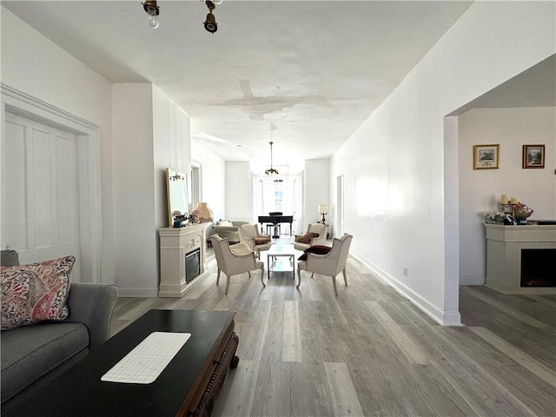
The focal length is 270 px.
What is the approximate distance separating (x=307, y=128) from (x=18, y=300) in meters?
5.44

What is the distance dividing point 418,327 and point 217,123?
4.99 metres

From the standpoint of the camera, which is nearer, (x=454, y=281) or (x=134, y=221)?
(x=454, y=281)

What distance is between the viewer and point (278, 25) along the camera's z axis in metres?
2.55

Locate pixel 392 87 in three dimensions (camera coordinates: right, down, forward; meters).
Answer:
(1.68, -1.78, 3.94)

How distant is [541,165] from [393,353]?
400 cm

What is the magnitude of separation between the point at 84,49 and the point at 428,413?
453 centimetres

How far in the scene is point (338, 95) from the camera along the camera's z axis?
13.8 feet

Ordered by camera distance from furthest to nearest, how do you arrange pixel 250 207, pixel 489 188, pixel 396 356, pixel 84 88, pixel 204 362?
pixel 250 207 → pixel 489 188 → pixel 84 88 → pixel 396 356 → pixel 204 362

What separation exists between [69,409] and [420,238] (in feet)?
11.5

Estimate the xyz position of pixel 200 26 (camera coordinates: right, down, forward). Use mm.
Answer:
(-748, -1750, 2576)

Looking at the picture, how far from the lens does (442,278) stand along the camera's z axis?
2.89 meters

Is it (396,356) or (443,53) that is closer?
(396,356)

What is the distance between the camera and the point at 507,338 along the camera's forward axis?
256cm

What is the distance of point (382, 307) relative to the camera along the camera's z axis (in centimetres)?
337

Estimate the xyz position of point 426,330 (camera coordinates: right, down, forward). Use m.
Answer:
(1.53, 1.26, 2.76)

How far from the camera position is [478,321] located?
2959 mm

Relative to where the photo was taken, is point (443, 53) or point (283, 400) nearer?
point (283, 400)

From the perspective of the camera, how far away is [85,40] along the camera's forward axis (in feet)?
9.27

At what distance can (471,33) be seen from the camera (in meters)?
2.36

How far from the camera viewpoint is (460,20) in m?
2.48

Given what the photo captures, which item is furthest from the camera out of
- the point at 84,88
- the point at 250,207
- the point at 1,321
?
the point at 250,207

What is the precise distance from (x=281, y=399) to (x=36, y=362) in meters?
1.49
